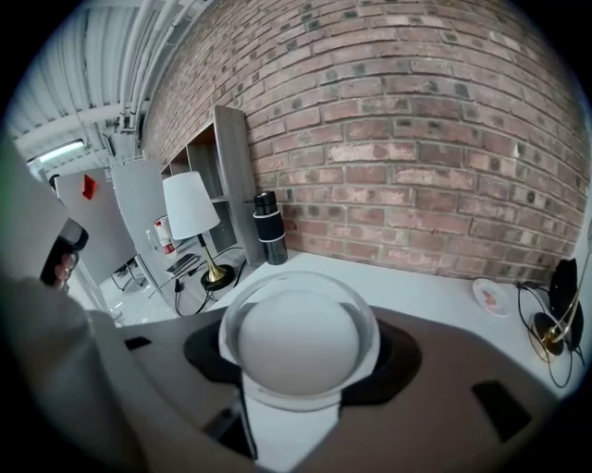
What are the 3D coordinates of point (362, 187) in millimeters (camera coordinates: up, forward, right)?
(125, 346, 173)

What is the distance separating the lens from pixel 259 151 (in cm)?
45.9

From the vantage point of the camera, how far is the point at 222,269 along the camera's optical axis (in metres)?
0.47

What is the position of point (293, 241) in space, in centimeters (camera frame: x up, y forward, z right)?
(-2.8, 55.2, -1.5)

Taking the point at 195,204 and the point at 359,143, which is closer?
the point at 359,143

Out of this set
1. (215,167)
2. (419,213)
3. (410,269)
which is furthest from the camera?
(215,167)

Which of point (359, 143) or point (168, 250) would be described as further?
point (168, 250)

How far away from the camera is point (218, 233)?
2.146 feet

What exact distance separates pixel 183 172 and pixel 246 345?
1018 mm

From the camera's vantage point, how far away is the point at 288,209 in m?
0.50

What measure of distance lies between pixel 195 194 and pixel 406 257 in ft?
2.06

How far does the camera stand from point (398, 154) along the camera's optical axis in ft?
0.87

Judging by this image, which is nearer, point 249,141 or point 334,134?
point 334,134

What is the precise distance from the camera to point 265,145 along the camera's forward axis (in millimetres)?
437

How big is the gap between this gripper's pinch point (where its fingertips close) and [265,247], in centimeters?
36.6

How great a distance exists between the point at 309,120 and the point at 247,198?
1.102 feet

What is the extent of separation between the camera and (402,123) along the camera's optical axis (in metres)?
0.23

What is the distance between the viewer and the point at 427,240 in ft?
0.98

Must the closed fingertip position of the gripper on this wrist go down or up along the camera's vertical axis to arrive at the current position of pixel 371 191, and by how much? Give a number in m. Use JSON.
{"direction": "up", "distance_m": 0.167}

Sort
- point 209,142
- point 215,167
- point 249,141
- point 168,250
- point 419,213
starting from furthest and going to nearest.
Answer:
point 168,250, point 215,167, point 209,142, point 249,141, point 419,213

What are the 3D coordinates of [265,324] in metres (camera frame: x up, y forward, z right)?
(-0.056, 0.077, -0.020)

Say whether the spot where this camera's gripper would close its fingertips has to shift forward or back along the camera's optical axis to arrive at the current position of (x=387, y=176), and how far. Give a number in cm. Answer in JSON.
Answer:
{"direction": "forward", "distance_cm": 19.5}

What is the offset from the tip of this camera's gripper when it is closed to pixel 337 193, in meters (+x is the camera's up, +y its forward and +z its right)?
(0.172, 0.281, 0.121)

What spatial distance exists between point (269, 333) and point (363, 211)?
380 mm

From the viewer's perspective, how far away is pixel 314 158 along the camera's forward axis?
37.6 centimetres

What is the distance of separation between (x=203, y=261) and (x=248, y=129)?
1.983 feet

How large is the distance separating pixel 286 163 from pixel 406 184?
0.35 meters
